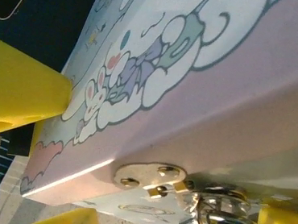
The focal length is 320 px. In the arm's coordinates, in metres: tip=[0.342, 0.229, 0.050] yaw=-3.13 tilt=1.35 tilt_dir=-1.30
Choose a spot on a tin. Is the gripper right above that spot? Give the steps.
Tin: at (252, 15)
Where the gripper would land: (177, 223)
Gap right in the image ≈ 0.058 m
Gap up in the image ≈ 0.001 m
Image right, in the arm's axes = (cos(yaw), sin(yaw)) = (cos(-3.13), sin(-3.13)) = (-1.000, -0.012)
Image up, in the arm's axes = (-sin(yaw), cos(yaw)) = (0.012, -1.000)
Move = gap right × image right + gap up × image up = 0.058 × (-1.000, -0.012) + 0.001 × (0.012, -1.000) = (-0.058, -0.002) m
New position = tip + move = (0.342, 0.229) + (-0.058, -0.002) = (0.284, 0.227) m
Length of the move = √((-0.058)² + (-0.002)²) = 0.058 m
Lined up (within 0.02 m)? 0.058 ≥ 0.02, so no
